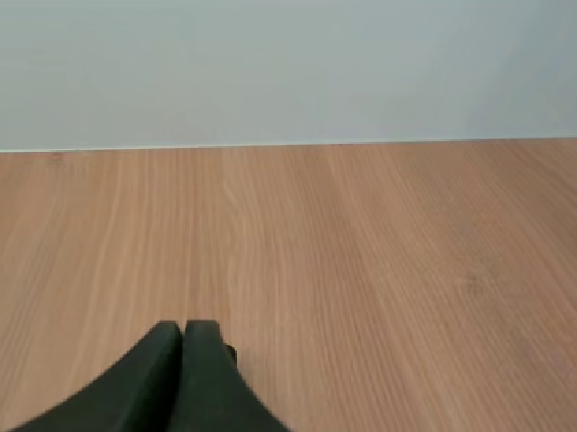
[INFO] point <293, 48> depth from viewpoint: 0.388 metres
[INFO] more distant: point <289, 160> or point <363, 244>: point <289, 160>
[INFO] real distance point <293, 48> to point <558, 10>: 0.197 metres
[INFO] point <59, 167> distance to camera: 0.395 metres
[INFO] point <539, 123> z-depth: 0.461 metres
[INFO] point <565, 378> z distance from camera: 0.272 metres
